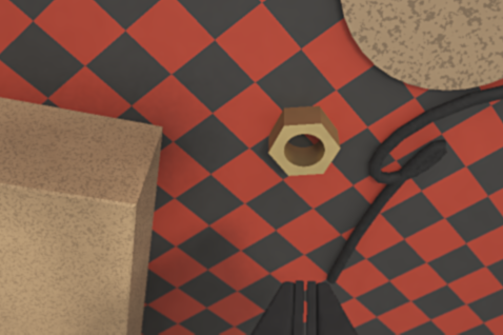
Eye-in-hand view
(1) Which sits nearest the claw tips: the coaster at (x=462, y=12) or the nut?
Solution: the nut
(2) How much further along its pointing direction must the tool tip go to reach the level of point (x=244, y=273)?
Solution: 3.6 in
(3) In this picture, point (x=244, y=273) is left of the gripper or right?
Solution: left
